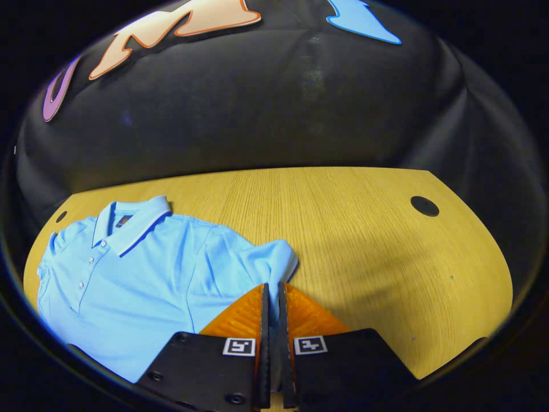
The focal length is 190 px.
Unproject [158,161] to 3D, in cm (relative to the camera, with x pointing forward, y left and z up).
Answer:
(30.2, 23.0, 10.3)

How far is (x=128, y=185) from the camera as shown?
1.048ft

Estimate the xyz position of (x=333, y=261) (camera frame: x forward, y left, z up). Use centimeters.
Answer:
(15.5, -5.4, -5.7)

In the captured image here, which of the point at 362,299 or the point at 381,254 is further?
the point at 381,254

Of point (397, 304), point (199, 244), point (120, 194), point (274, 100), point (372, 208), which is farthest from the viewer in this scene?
point (120, 194)

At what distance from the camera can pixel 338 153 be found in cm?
32.7

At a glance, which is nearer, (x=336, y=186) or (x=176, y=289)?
(x=176, y=289)

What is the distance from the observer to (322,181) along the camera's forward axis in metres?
0.28

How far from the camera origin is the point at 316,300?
12.4 centimetres

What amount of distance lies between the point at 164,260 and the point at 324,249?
0.563 ft

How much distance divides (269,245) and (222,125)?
239 mm

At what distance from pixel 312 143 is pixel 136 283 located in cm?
35.8

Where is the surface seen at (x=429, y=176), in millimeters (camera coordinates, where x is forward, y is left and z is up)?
(291, -341, 77)

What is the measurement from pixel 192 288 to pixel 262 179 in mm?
209

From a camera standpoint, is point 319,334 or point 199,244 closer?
point 319,334

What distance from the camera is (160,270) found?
6.18 inches

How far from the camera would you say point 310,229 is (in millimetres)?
192

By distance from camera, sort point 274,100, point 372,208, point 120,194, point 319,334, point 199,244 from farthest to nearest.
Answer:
point 120,194
point 274,100
point 372,208
point 199,244
point 319,334

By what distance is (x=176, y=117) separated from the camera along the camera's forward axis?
24.8 cm

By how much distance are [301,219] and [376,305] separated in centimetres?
13.2

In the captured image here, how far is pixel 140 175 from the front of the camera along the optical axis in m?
0.32

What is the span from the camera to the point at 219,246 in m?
0.18

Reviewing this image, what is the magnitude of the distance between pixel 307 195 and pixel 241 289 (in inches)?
6.43
